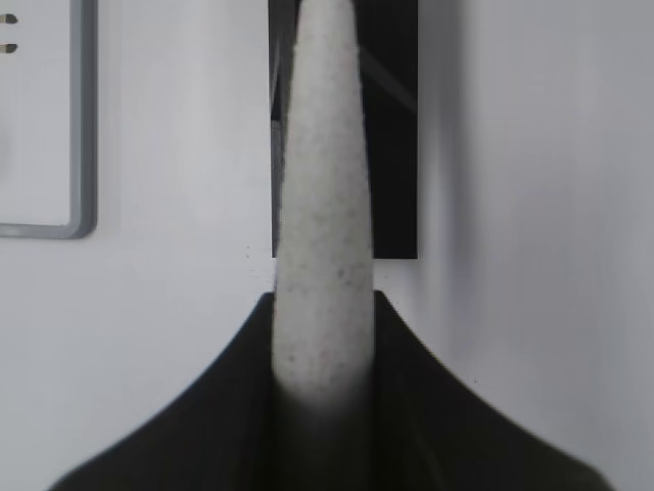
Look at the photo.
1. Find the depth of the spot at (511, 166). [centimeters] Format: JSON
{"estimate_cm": 26.4}
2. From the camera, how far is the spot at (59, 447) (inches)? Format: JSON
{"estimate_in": 11.8}
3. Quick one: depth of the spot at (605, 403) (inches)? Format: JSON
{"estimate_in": 10.6}
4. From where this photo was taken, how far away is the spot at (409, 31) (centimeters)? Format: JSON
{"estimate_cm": 26.1}
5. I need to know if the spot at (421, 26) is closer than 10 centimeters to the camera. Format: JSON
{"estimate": false}
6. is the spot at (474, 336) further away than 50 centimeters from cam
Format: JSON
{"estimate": false}
